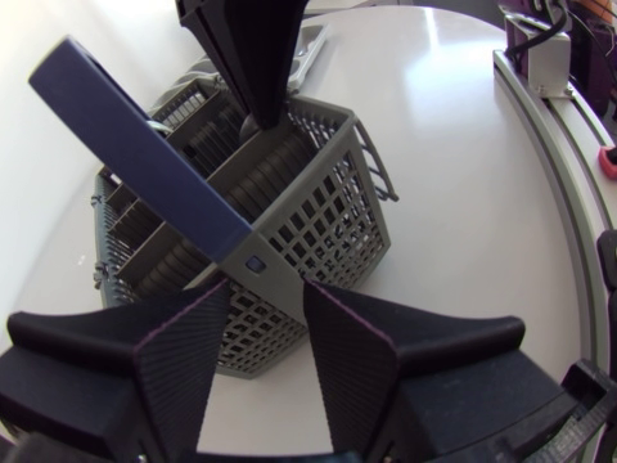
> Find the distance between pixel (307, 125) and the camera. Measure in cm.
15.3 cm
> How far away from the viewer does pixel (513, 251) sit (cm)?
18.1 cm
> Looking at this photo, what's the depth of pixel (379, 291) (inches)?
8.1 in
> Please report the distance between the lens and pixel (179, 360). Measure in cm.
5.9 cm
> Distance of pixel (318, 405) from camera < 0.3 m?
yes
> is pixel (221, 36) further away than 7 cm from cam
yes
